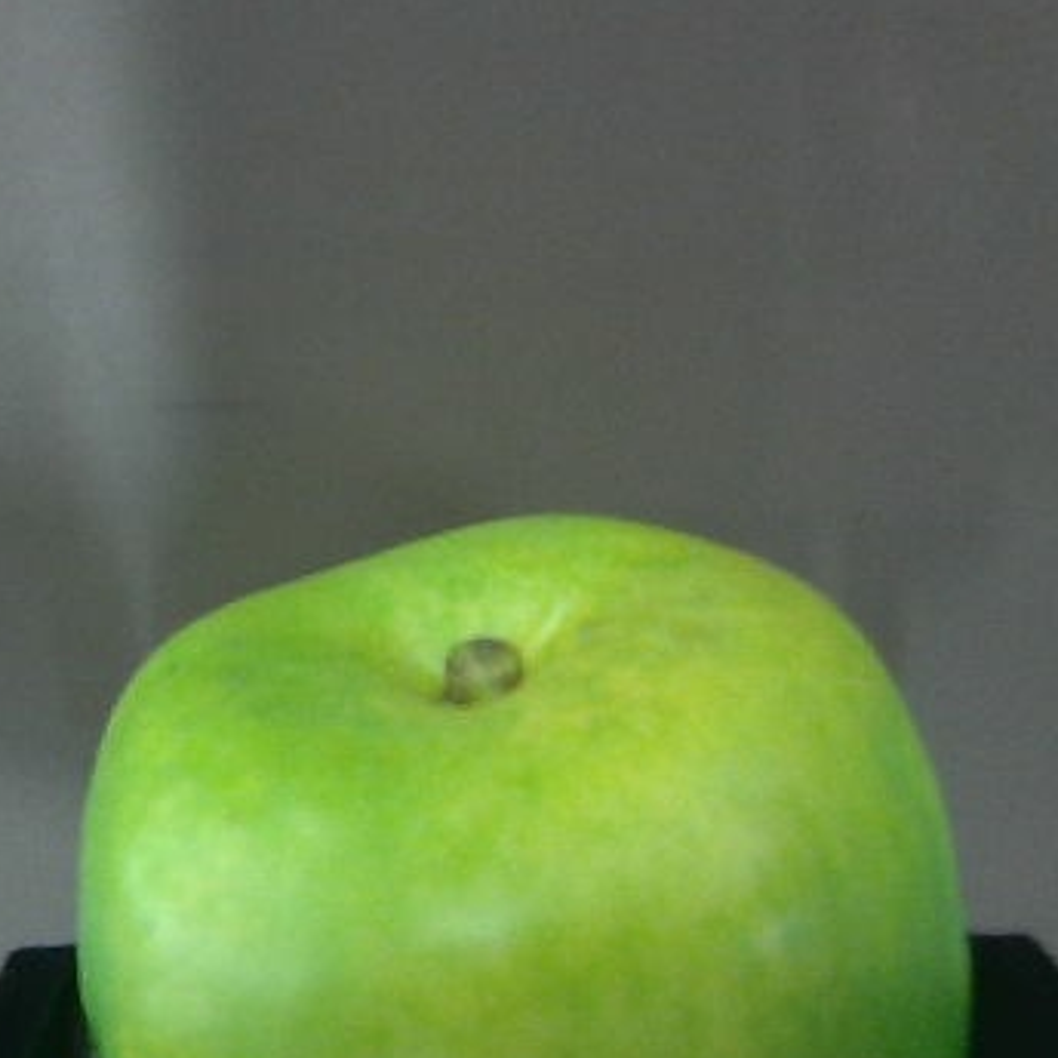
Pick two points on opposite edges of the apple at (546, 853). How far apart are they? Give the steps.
True span ~ 8.3 cm
Endpoints: (84, 853), (951, 853)
Span in the image = 951 - 84 = 867 px
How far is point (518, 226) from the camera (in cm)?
15.6
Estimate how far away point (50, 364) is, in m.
0.155
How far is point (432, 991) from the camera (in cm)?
11.2
